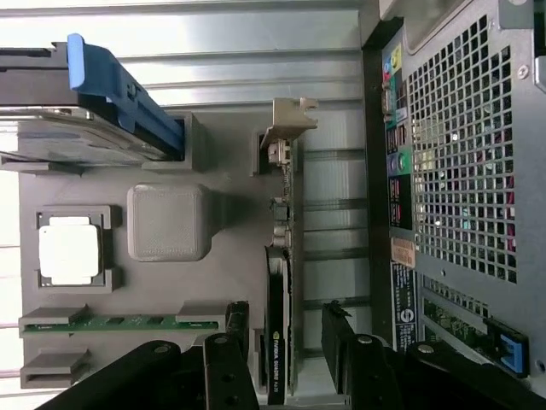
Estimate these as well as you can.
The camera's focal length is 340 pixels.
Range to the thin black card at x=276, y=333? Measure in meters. 0.188 m
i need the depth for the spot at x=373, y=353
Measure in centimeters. 9.6 cm
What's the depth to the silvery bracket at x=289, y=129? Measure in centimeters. 14.8 cm
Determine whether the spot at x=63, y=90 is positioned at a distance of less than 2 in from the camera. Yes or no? no
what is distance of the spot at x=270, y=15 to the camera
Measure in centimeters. 26.3 cm
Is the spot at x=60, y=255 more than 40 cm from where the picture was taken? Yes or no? no
